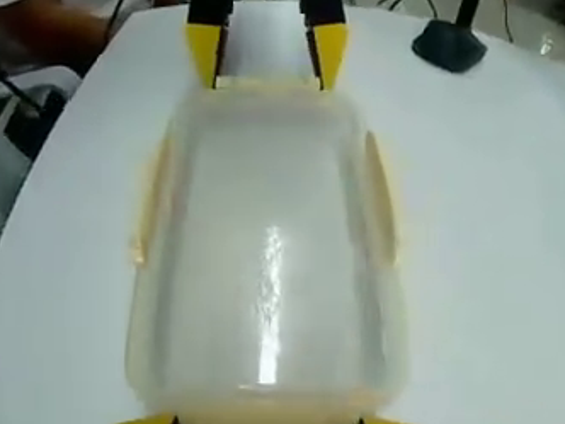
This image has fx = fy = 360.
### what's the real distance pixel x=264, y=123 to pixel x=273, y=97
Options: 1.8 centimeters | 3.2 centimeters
1.8 centimeters

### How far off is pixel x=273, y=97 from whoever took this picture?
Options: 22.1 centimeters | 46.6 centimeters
22.1 centimeters

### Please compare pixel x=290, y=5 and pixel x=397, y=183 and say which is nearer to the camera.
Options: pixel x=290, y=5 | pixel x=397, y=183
pixel x=397, y=183

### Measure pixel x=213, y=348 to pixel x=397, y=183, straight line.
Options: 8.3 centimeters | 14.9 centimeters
14.9 centimeters

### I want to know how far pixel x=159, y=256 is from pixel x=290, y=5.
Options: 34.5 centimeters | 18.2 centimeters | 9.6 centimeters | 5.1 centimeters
34.5 centimeters

